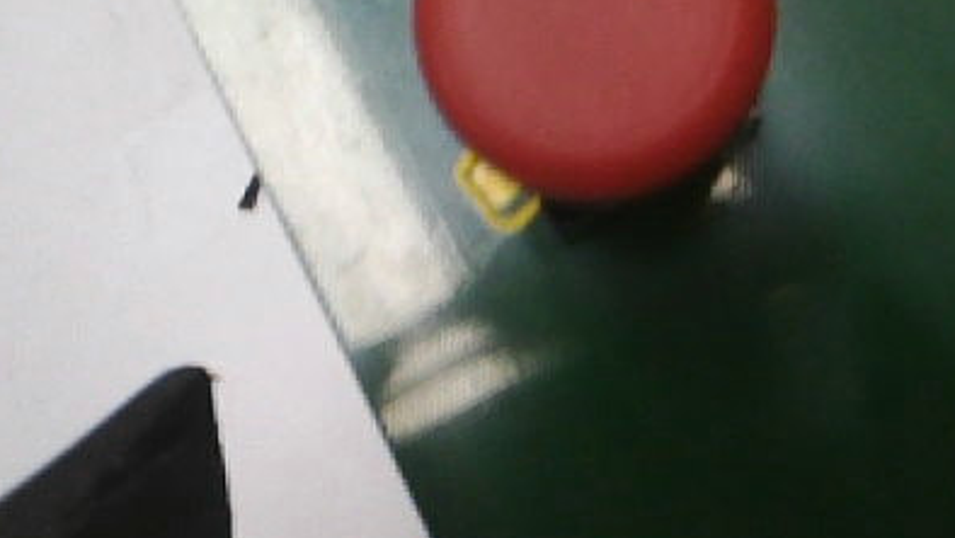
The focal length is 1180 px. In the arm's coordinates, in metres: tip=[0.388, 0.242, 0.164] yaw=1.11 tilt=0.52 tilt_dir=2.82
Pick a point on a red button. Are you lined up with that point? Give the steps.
Red button: pixel (597, 1)
Where the gripper would land: (643, 389)
Gap right in the picture ≈ 0.003 m
Gap up in the picture ≈ 0.034 m
Picture right, in the arm's axes = (cos(yaw), sin(yaw)) = (cos(1.11), sin(1.11)) = (0.445, 0.896)
Picture up, in the arm's axes = (-sin(yaw), cos(yaw)) = (-0.896, 0.445)
Move = gap right · picture right + gap up · picture up = 0.003 · (0.445, 0.896) + 0.034 · (-0.896, 0.445) = (-0.029, 0.018) m
New position = tip + move = (0.388, 0.242) + (-0.029, 0.018) = (0.359, 0.260) m
Length of the move = √((-0.029)² + 0.018²) = 0.034 m
Lined up (within 0.02 m)? 0.034 ≥ 0.02, so no
